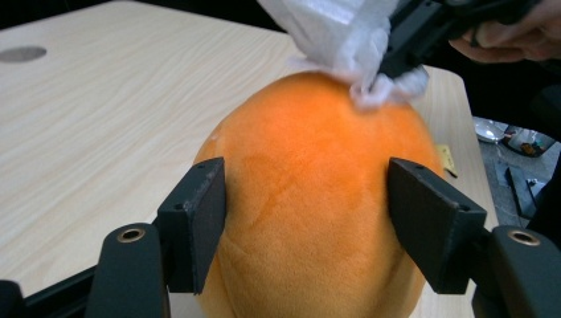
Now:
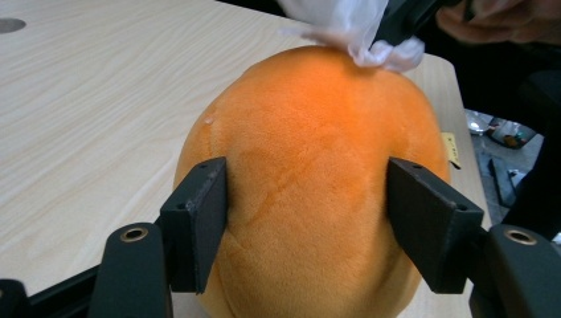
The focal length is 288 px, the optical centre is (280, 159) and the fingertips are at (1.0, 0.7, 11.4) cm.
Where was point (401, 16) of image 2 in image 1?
[402, 50]
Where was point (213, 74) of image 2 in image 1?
[222, 96]
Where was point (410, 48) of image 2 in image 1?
[412, 81]
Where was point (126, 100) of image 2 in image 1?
[138, 123]
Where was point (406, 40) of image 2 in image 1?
[408, 73]
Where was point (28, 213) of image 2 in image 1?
[44, 241]
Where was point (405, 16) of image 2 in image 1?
[408, 50]
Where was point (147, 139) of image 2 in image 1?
[158, 163]
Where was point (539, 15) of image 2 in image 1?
[552, 37]
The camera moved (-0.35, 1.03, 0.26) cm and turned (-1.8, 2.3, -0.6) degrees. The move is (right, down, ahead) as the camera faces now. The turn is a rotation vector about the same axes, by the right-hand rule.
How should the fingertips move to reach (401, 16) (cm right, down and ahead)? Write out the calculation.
In image 1: (402, 50)
Lens distortion: small
Corrected for the turn = (402, 50) rotated by (1.8, -2.3, 0.6) degrees = (391, 43)
Parallax in y = 43 - 16 = 27 px
Pixels from centre = 43 - 159 = -116 px
Depth = (focal length · move down - pixels from centre · move ahead) / parallax = (288 · 1.03 - (-116) · 0.26) / 27 = (296.64 - (-30.16)) / 27 = 326.8 / 27 = 12.1 cm
Right of the camera = (x - centre x) · depth / focal length = (401 - 280) · 12.1 / 288 = 5.1 cm
Down from the camera = (y - centre y) · depth / focal length = (16 - 159) · 12.1 / 288 = -6.0 cm
Offset = (right, down, depth) - fingertips = (5.1, -6.0, 12.1) - (1.0, 0.7, 11.4) = (4.1, -6.7, 0.7) cm
Between the fingers? no
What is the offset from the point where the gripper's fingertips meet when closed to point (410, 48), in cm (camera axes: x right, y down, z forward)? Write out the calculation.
In image 1: (412, 81)
Lens distortion: small
Corrected for the turn = (412, 81) rotated by (1.8, -2.3, 0.6) degrees = (400, 74)
Parallax in y = 74 - 48 = 26 px
Pixels from centre = 74 - 159 = -85 px
Depth = (focal length · move down - pixels from centre · move ahead) / parallax = (288 · 1.03 - (-85) · 0.26) / 26 = (296.64 - (-22.1)) / 26 = 318.74 / 26 = 12.3 cm
Right of the camera = (x - centre x) · depth / focal length = (410 - 280) · 12.3 / 288 = 5.6 cm
Down from the camera = (y - centre y) · depth / focal length = (48 - 159) · 12.3 / 288 = -4.7 cm
Offset = (right, down, depth) - fingertips = (5.6, -4.7, 12.3) - (1.0, 0.7, 11.4) = (4.6, -5.4, 0.9) cm
Between the fingers? no
